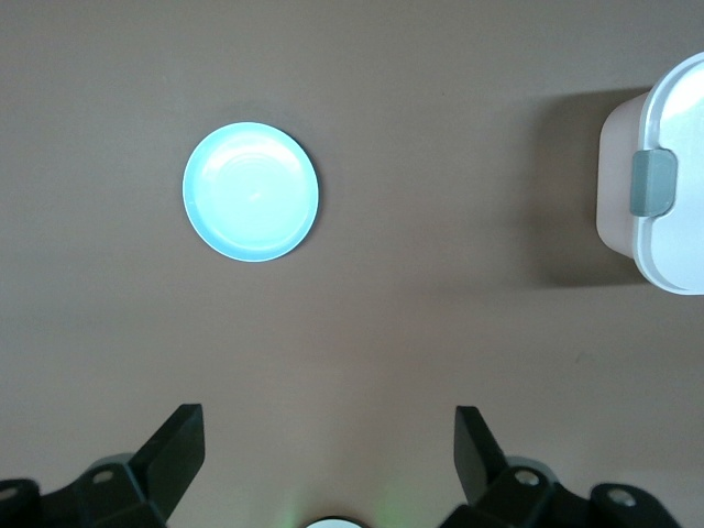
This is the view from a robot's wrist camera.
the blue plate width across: 7 inches
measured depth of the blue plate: 23 inches
